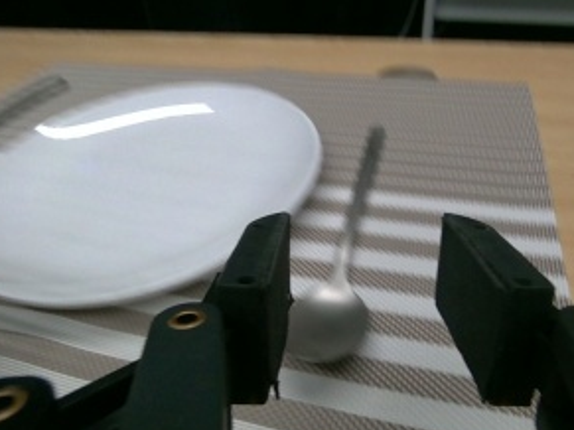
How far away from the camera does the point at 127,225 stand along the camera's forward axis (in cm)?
23.8

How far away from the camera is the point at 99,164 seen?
0.947ft

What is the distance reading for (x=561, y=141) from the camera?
25.4 centimetres

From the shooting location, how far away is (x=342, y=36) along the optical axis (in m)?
2.007

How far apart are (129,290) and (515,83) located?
0.307 meters

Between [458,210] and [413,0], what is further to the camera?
[413,0]

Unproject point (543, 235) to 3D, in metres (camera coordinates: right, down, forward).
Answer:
(0.126, 0.010, 0.198)

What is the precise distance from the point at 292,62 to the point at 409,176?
0.200m

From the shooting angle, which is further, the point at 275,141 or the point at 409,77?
the point at 409,77

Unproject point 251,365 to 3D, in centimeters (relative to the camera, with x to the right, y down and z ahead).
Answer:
(-0.6, 2.7, 7.7)

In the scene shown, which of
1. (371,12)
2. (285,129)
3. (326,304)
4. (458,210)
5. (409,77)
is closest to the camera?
(326,304)

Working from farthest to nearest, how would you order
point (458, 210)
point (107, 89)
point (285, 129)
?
point (107, 89)
point (285, 129)
point (458, 210)

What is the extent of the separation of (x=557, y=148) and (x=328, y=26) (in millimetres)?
1950

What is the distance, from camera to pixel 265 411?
0.155 m

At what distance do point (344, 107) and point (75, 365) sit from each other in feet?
0.767

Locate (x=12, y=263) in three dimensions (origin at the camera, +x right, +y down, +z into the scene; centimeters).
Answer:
(-13.2, 2.3, 21.9)

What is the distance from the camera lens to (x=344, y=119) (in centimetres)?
30.5

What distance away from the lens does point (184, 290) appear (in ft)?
0.665

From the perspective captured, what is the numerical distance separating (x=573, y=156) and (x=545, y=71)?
124 mm

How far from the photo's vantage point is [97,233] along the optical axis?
0.236 meters

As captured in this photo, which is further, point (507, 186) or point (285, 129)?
point (285, 129)

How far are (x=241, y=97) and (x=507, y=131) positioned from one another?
184mm

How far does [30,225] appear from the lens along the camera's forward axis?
0.247 meters
